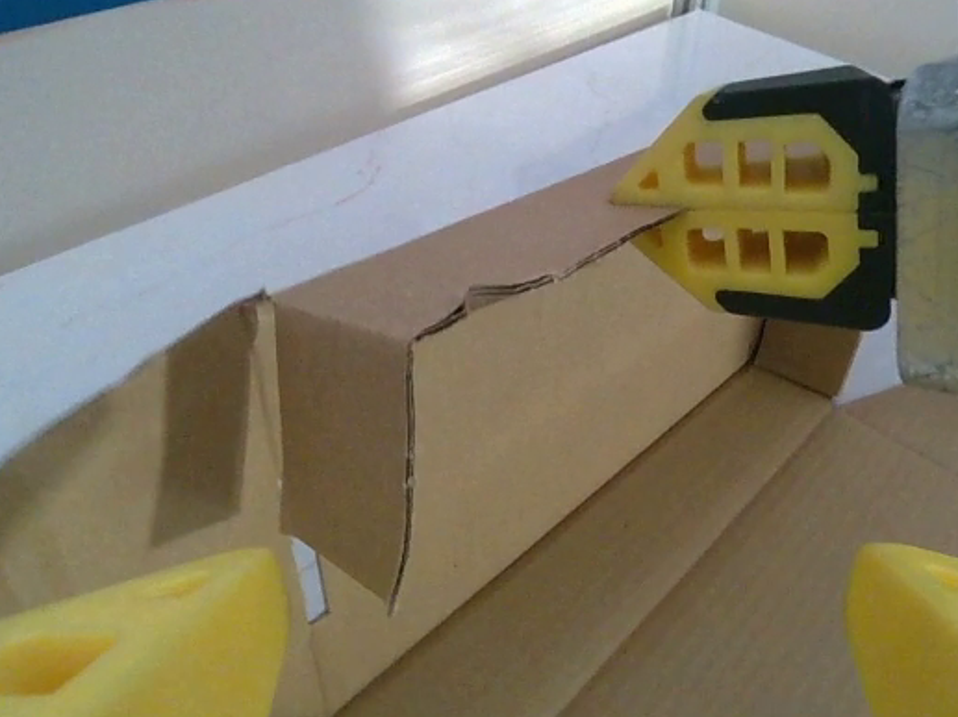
Query: What left-right shift would put the TCP in line with the paper box at (573, 389)?
Result: 0.4 cm right.
Query: What advance is still needed to bring the fingertips level with the paper box at (573, 389)?
Result: 16.8 cm.
